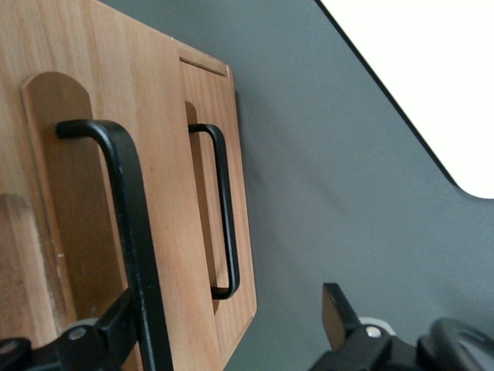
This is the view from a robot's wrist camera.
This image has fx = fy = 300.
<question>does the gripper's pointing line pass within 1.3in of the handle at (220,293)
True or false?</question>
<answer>false</answer>
